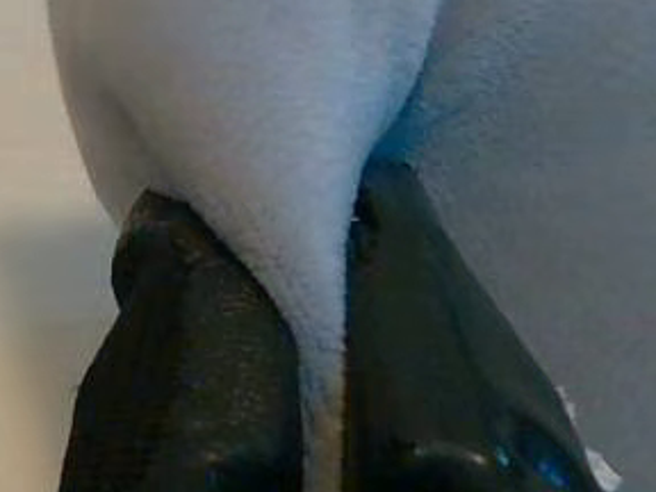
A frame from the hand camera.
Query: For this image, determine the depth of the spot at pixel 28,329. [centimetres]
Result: Maybe 39.0 centimetres.
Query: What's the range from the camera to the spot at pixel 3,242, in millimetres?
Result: I'd estimate 431 millimetres.
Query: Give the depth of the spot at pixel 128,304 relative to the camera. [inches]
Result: About 2.8 inches from the camera.
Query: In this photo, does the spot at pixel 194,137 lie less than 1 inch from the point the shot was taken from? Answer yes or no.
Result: no
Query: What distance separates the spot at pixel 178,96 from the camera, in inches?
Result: Estimated at 3.2 inches.
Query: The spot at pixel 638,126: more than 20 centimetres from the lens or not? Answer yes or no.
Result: no
